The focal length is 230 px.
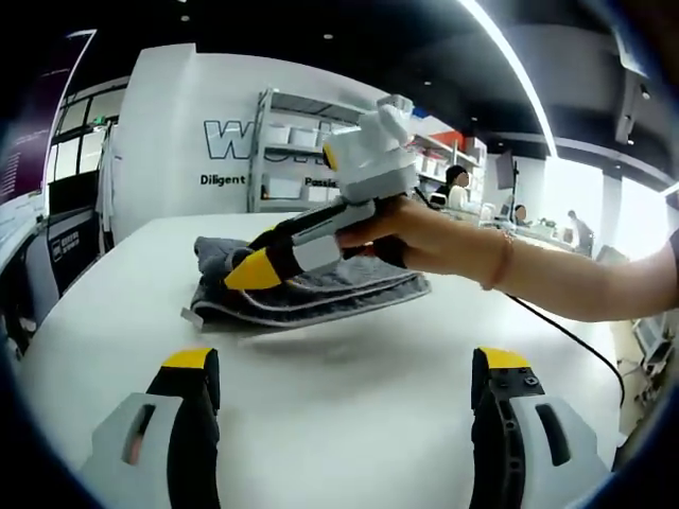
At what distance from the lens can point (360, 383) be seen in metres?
0.16

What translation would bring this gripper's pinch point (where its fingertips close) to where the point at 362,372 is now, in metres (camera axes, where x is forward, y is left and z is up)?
(0.045, -0.018, -0.049)

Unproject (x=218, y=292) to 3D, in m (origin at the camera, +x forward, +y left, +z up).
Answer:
(0.193, 0.123, -0.037)

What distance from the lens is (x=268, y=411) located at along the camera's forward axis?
119 mm

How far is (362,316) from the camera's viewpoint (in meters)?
0.26

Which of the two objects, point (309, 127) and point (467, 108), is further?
point (467, 108)

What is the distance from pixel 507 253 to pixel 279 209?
2.57 meters

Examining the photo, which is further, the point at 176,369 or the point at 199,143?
the point at 199,143

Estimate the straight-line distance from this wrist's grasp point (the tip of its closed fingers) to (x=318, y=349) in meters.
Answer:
0.08

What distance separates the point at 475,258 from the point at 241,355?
22.1 centimetres

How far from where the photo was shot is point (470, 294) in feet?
1.09

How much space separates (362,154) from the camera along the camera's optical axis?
16.0cm

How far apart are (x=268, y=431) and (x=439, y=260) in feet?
0.63

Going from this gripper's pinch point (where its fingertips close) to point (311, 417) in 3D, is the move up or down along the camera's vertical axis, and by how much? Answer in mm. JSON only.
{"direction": "down", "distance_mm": 59}

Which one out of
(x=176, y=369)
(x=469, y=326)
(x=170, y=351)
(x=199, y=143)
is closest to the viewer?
(x=176, y=369)

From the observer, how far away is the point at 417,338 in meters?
0.22

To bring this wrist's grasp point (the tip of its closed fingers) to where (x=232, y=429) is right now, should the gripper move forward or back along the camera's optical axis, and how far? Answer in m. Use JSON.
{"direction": "back", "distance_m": 0.028}

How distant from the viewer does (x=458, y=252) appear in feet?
0.57

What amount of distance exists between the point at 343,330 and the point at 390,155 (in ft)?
0.57

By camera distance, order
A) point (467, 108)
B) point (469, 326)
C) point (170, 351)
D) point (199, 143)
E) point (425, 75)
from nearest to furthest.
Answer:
point (170, 351) < point (469, 326) < point (199, 143) < point (425, 75) < point (467, 108)

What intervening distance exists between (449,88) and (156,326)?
3.92 meters

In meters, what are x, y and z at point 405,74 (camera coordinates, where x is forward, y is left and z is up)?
(2.349, -0.874, 2.536)

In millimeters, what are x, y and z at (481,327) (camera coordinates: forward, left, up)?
(237, -174, -93)

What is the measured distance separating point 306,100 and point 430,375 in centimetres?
251.0

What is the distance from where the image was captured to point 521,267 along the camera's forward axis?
6.25 inches

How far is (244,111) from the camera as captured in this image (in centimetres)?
203.5
